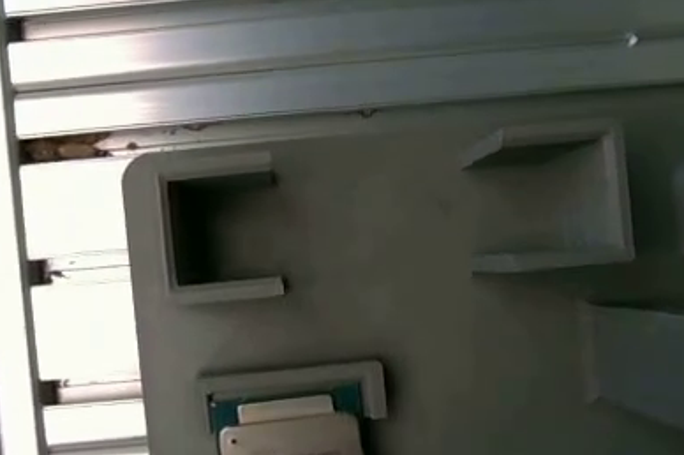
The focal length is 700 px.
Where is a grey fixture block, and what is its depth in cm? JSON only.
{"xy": [552, 189], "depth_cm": 22.0}
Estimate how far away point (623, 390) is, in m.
0.205
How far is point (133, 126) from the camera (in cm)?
22.8
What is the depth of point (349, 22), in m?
0.228
